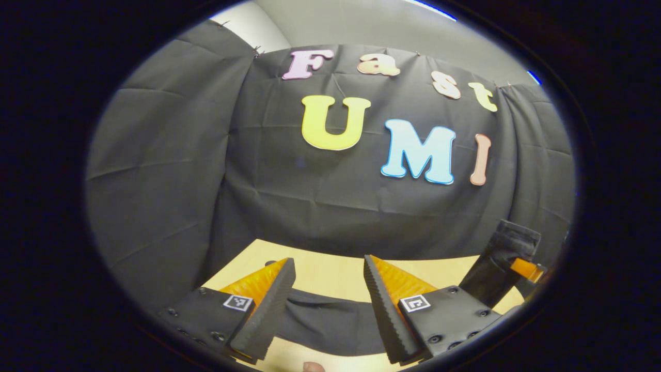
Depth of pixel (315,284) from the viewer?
About 47.1 centimeters.
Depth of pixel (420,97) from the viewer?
About 68.4 centimeters.
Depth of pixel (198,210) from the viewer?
About 78.7 centimeters.
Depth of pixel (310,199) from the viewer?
About 86.8 centimeters.
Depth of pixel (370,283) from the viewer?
About 10.4 centimeters.
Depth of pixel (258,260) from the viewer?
About 55.8 centimeters.
